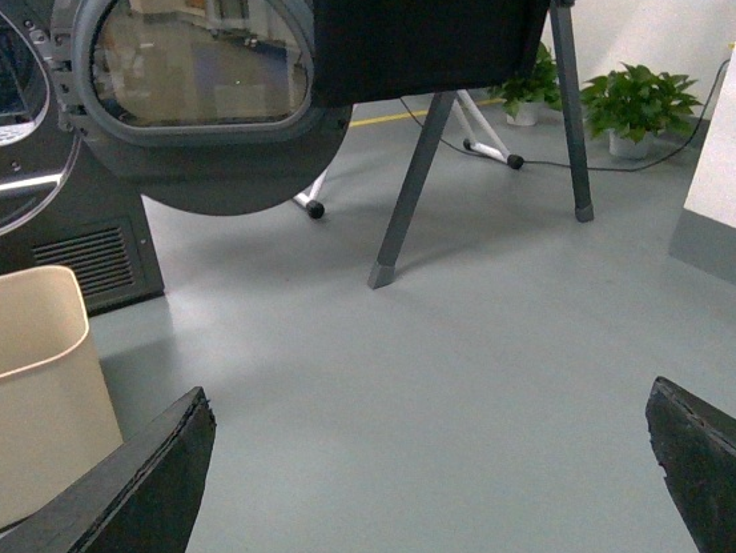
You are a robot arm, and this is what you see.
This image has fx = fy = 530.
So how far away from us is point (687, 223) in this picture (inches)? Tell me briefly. Point (687, 223) is at a depth of 51.1 in.
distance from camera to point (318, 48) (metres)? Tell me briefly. From where the picture was taken, point (318, 48) is about 0.842 m away.
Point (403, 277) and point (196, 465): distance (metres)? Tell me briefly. The distance separating point (403, 277) and point (196, 465) is roughly 1.139 m.
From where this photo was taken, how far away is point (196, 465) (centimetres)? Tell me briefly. Point (196, 465) has a depth from the camera of 9.2 cm.
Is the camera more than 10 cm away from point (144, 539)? no
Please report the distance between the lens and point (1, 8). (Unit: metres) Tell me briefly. Looking through the camera, point (1, 8) is about 0.799 m away.
